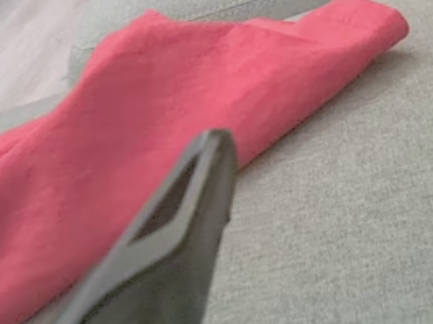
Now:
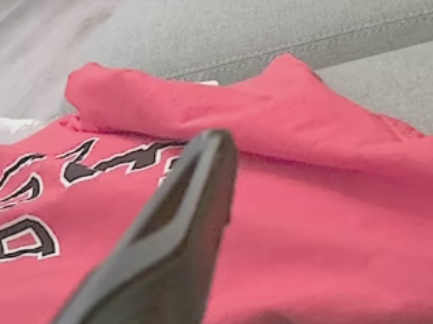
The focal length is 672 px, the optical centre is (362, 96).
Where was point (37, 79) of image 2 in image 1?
[47, 40]
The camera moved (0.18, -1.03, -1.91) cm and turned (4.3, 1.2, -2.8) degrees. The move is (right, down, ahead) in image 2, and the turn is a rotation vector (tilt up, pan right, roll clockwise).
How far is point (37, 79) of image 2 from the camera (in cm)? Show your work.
Match in image 1: (47, 40)
Lens distortion: small
Corrected for the turn = (47, 40) rotated by (-4.3, -1.2, 2.8) degrees = (33, 75)
Parallax in x = 33 - 37 = -4 px, too small to triangulate
Depth: about 171.3 cm
